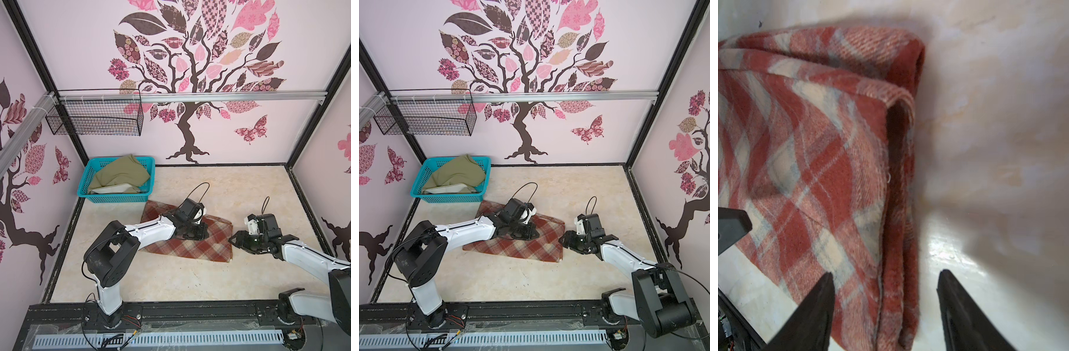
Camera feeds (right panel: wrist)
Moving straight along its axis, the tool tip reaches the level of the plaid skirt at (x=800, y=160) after 3.0 in.
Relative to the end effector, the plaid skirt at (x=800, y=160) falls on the left.
